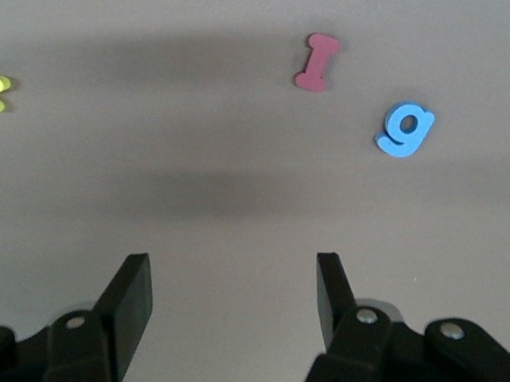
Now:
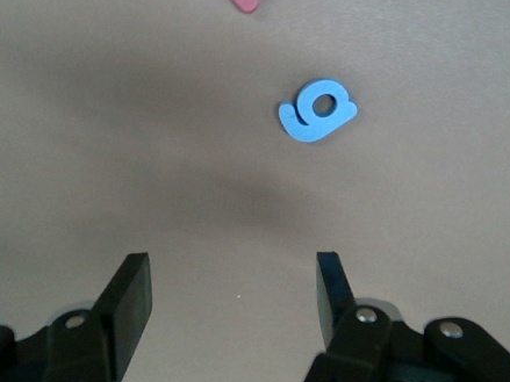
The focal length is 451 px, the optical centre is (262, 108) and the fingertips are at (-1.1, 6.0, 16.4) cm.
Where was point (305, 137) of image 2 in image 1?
[404, 153]
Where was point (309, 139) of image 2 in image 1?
[408, 154]
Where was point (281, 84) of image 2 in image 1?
[368, 123]
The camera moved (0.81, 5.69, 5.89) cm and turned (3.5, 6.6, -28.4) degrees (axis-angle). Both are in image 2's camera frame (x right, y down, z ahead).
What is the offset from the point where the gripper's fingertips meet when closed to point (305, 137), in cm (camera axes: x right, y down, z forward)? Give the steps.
Same point in image 1: (404, 153)
Lens distortion: small
Corrected for the turn = (404, 153) rotated by (-3.5, -6.6, 28.4) degrees = (308, 228)
Shift in y = 228 − 137 = 91 px
Pixels from centre = 228 − 108 = 120 px
Depth = (focal length × move down − pixels from centre × move ahead) ÷ shift = (451 × 5.69 − 120 × 5.89) ÷ 91 = (2566.19 − 706.8) ÷ 91 = 1859.39 ÷ 91 = 20.4 cm
Right of the camera = (x − centre x) × depth ÷ focal length = (305 − 262) × 20.4 ÷ 451 = 1.9 cm
Down from the camera = (y − centre y) × depth ÷ focal length = (137 − 108) × 20.4 ÷ 451 = 1.3 cm
Offset = (right, down, depth) − fingertips = (1.9, 1.3, 20.4) − (-1.1, 6.0, 16.4) = (3.0, -4.7, 4.0) cm
Is that point where the fingertips would close? no
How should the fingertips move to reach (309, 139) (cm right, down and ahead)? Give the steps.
Same point in image 1: (408, 154)
Lens distortion: small
Corrected for the turn = (408, 154) rotated by (-3.5, -6.6, 28.4) degrees = (311, 230)
Shift in y = 230 − 139 = 91 px
Pixels from centre = 230 − 108 = 122 px
Depth = (focal length × move down − pixels from centre × move ahead) ÷ shift = (451 × 5.69 − 122 × 5.89) ÷ 91 = (2566.19 − 718.58) ÷ 91 = 1847.61 ÷ 91 = 20.3 cm
Right of the camera = (x − centre x) × depth ÷ focal length = (309 − 262) × 20.3 ÷ 451 = 2.1 cm
Down from the camera = (y − centre y) × depth ÷ focal length = (139 − 108) × 20.3 ÷ 451 = 1.4 cm
Offset = (right, down, depth) − fingertips = (2.1, 1.4, 20.3) − (-1.1, 6.0, 16.4) = (3.2, -4.6, 3.9) cm
Is that point where the fingertips would close? no
